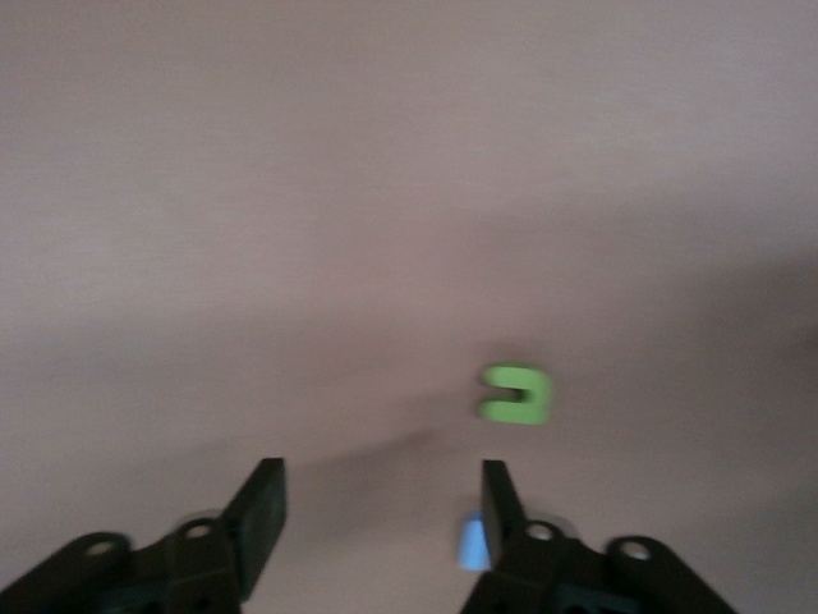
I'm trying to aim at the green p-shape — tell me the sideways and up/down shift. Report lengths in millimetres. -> 57 to the right, 31 up
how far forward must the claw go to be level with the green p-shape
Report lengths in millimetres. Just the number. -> 37
